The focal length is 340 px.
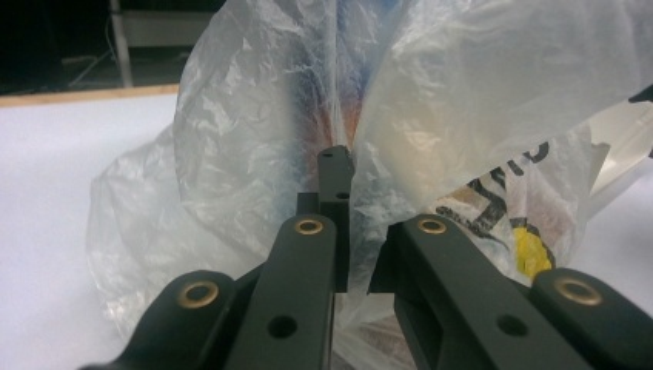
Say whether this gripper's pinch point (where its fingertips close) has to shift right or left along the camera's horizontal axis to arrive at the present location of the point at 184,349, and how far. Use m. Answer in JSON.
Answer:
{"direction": "left", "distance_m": 0.031}

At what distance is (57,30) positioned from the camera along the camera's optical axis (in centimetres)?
134.6

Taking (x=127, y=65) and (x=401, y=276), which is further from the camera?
(x=127, y=65)

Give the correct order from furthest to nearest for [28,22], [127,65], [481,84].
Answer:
[127,65]
[28,22]
[481,84]

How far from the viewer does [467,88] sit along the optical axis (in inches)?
3.14

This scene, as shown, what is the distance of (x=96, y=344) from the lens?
16.1 centimetres

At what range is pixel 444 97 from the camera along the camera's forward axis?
3.19 inches

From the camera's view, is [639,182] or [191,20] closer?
[639,182]

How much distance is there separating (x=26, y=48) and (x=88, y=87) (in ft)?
0.85

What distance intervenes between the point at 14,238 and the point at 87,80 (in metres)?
1.71

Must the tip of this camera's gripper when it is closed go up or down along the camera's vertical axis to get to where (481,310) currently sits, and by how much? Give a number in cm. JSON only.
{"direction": "down", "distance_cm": 1.8}

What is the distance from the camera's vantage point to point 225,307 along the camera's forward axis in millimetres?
57

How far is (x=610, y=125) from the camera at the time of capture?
0.47 metres

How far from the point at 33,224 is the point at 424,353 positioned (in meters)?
0.24

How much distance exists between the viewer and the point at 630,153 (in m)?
0.45

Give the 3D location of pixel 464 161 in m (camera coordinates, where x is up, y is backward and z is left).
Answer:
(0.006, -0.086, -0.035)

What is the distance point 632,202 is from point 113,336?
542 millimetres

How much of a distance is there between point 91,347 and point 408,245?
170mm

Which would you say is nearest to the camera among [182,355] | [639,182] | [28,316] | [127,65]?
[182,355]

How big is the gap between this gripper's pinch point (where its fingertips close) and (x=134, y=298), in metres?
0.14

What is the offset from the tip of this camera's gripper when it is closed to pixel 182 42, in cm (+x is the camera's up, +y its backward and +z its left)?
(66.4, -142.9, 67.9)

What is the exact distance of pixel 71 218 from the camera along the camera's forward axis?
214mm

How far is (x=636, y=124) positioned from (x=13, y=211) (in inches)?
26.18

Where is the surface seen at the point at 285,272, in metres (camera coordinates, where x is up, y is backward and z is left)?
(-0.016, -0.063, 0.008)

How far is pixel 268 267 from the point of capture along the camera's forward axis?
0.06 m

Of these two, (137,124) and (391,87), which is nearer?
(391,87)

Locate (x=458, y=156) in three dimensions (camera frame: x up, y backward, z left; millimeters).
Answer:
(7, -85, -33)
